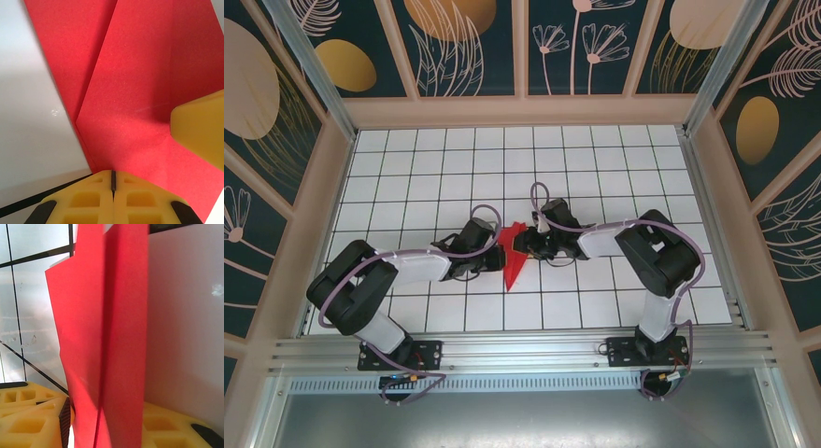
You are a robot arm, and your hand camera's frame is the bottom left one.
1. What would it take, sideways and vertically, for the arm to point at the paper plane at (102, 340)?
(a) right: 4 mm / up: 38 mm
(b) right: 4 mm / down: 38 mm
a
